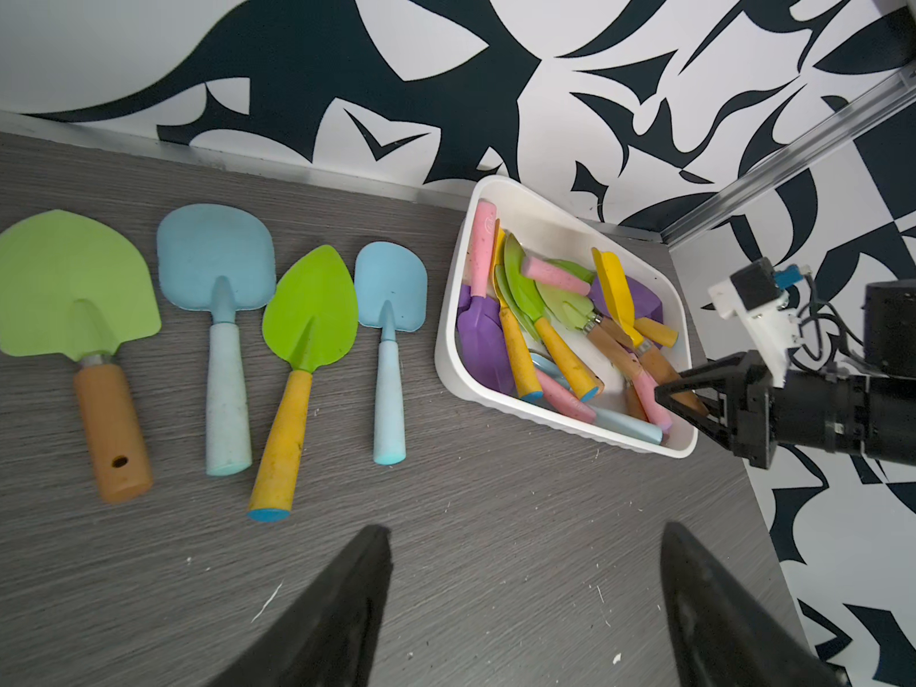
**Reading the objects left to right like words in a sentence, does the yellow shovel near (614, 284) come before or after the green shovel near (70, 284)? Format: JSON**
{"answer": "after"}

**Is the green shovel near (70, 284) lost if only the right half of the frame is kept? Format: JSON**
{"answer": "yes"}

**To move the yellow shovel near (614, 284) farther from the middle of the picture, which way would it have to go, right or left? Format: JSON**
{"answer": "right"}

